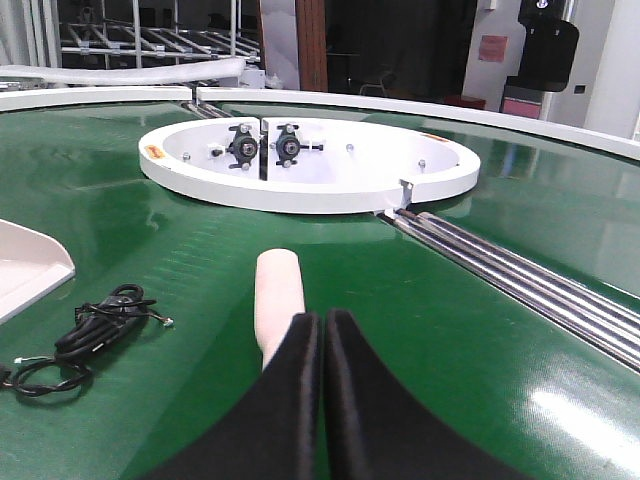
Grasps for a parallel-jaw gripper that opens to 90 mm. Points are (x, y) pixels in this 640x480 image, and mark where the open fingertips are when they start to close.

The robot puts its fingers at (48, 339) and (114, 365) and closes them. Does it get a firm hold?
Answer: Yes

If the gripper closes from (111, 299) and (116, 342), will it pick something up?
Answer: No

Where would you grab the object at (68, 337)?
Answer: [[67, 312], [150, 333]]

